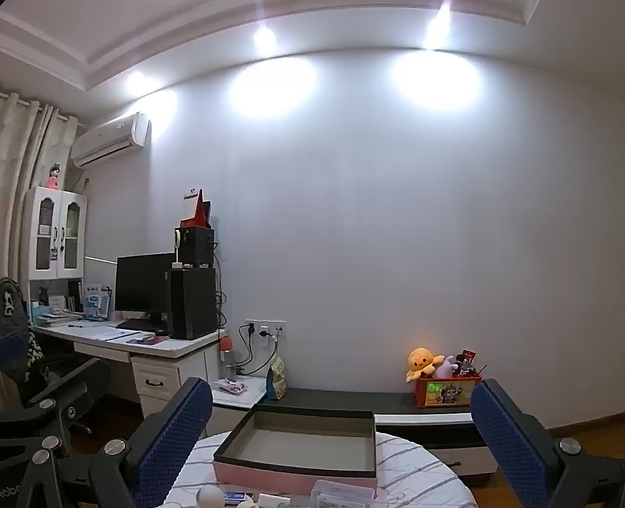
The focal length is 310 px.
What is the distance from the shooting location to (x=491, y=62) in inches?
60.36

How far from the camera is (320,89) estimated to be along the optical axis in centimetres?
172.8

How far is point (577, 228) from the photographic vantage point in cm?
134.6

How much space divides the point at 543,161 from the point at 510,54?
31.72 inches

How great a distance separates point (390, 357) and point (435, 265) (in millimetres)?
537

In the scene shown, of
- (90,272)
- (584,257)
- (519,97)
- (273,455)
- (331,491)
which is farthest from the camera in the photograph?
(90,272)

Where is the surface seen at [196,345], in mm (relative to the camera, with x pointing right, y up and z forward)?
(-561, -420, 1360)

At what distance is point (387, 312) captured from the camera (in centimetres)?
153.8

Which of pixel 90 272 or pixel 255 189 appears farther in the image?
pixel 90 272

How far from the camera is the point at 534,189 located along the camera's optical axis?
4.676 ft

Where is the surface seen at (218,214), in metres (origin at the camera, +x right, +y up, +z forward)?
(-0.556, 0.244, 1.773)

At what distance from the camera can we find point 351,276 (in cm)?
158.8

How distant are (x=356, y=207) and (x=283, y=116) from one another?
73.7 centimetres

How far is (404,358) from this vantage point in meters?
1.501

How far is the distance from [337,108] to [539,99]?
4.452ft

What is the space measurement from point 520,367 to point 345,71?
206.3 cm

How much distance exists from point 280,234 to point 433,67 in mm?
1434

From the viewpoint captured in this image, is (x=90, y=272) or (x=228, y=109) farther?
(x=90, y=272)

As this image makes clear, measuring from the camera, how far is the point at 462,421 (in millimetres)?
1084

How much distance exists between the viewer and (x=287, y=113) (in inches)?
68.91

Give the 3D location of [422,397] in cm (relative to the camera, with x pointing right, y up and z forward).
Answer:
(51.8, -67.4, 128.9)

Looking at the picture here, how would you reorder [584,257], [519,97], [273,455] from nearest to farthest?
1. [273,455]
2. [584,257]
3. [519,97]
